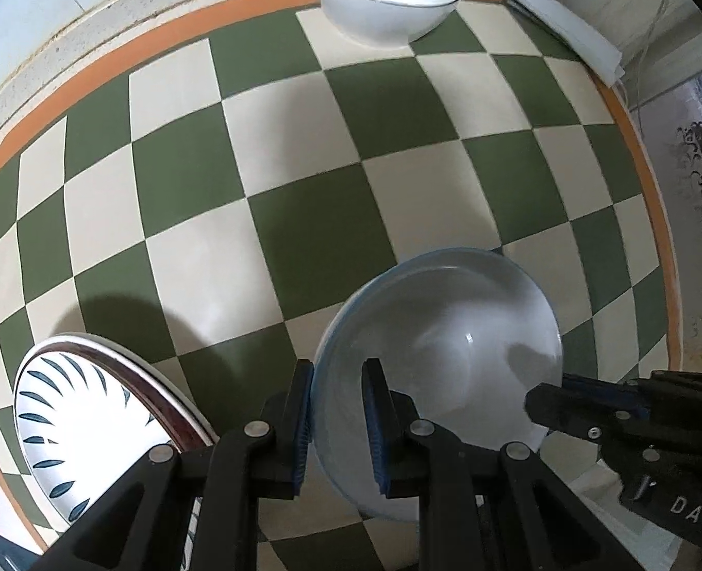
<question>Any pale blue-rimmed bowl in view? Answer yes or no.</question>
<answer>yes</answer>
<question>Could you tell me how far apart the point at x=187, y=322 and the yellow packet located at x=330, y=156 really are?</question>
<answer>The camera can't see the yellow packet from here.</answer>
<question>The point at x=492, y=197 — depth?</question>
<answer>about 197 millimetres</answer>
